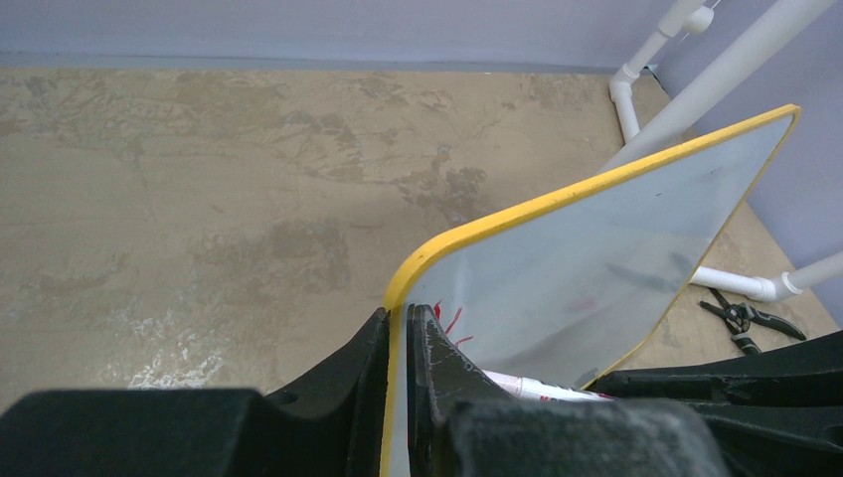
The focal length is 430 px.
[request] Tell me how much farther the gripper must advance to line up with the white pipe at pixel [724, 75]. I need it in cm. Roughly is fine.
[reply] 21
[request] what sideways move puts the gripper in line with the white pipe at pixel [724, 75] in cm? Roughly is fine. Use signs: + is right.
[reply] +22
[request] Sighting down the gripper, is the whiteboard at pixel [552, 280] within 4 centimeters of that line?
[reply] No.
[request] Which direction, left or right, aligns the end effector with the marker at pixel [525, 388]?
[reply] right
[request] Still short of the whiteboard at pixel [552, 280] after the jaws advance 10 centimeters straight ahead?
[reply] No.
